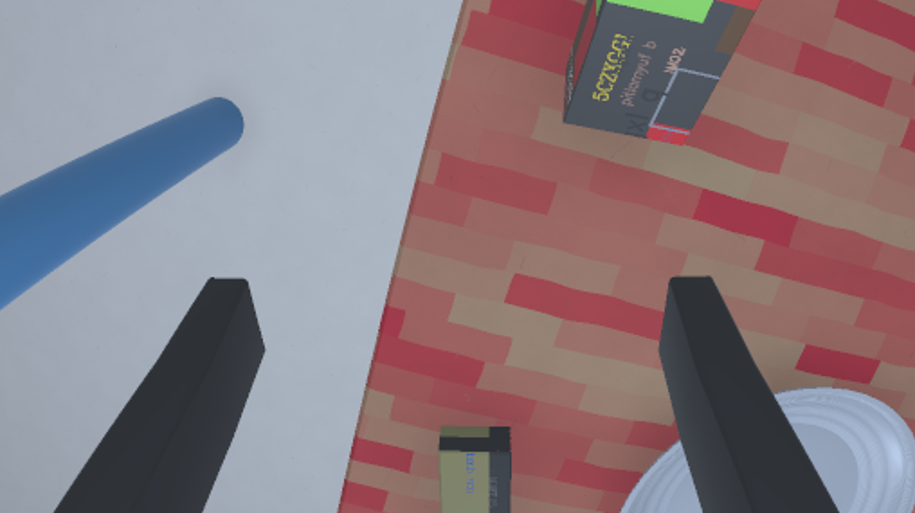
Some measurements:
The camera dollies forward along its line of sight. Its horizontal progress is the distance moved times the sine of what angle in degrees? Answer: 21 deg
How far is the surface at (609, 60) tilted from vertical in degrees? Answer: 50 deg
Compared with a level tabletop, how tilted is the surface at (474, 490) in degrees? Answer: 0 deg
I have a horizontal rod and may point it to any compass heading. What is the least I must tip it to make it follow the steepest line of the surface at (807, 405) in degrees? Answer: 26 deg
